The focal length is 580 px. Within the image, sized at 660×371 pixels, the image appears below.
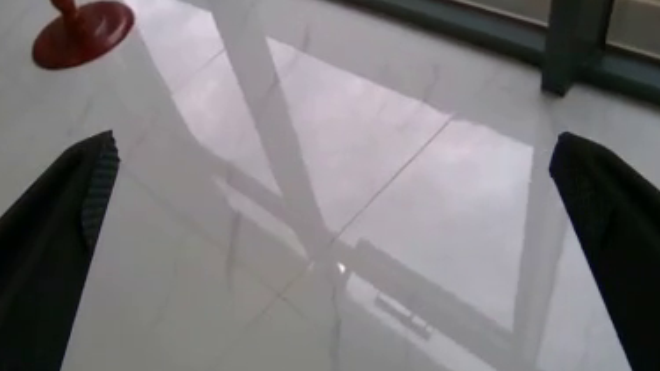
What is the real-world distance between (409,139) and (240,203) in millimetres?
431

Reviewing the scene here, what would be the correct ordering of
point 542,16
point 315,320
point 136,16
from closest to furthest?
point 315,320 < point 542,16 < point 136,16

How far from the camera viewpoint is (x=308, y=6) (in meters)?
1.860

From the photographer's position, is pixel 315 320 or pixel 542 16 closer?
pixel 315 320

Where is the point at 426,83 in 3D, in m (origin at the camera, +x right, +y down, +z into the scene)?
(0.248, -0.266, 1.510)

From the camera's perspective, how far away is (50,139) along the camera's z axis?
163.5cm

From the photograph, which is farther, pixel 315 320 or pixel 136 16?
pixel 136 16

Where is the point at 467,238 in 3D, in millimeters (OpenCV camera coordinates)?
(274, 107, 1195)

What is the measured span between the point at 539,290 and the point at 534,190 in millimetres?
229

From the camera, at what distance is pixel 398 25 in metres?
1.696

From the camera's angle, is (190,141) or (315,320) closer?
(315,320)

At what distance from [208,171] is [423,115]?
55.7cm

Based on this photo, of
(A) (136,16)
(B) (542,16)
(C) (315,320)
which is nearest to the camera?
(C) (315,320)

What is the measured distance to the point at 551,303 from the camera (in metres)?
1.080

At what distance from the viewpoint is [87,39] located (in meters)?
1.970

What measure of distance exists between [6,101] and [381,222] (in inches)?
53.34

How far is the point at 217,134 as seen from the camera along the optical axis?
60.50 inches

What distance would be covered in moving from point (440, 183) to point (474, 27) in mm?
510

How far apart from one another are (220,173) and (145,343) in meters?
0.477

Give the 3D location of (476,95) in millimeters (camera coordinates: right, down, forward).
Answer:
(358, -223, 1446)

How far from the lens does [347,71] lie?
1.606 m

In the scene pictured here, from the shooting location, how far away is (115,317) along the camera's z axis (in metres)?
1.168

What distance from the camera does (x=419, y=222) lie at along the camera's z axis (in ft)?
4.067
